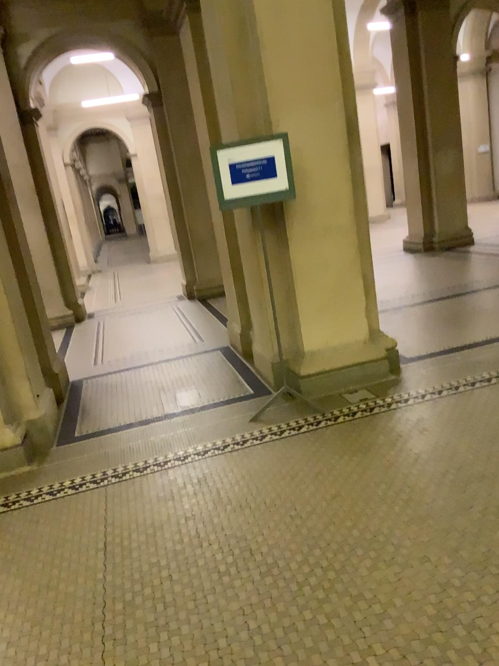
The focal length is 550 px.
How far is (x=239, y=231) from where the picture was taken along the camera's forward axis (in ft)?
13.2

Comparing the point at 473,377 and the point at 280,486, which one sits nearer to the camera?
the point at 280,486

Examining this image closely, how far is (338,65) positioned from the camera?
3826mm

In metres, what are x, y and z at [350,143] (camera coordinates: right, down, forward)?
(0.73, -1.29, 3.89)

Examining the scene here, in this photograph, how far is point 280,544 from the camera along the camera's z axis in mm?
2363

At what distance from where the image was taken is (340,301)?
4039mm

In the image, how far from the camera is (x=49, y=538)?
106 inches

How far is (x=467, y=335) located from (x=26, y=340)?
351cm

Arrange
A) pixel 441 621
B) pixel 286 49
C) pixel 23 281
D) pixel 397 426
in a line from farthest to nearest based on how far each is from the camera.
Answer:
pixel 23 281, pixel 286 49, pixel 397 426, pixel 441 621

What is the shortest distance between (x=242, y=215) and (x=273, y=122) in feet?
2.17

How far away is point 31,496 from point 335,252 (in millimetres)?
2515

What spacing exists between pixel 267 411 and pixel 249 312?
97cm

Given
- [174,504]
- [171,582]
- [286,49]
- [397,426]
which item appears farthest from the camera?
[286,49]

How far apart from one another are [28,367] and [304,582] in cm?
261

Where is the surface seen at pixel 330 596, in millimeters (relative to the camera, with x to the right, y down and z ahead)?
(301, 992, 2025)

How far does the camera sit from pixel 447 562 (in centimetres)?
210

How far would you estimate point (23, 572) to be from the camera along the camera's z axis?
2.46 m

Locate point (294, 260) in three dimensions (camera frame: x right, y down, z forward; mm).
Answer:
(320, -461, 3877)

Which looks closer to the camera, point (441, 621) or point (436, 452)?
point (441, 621)

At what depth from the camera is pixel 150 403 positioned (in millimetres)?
4297

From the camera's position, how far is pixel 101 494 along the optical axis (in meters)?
3.05

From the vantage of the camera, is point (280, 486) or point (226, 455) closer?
point (280, 486)

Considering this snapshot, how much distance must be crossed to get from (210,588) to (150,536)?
51cm
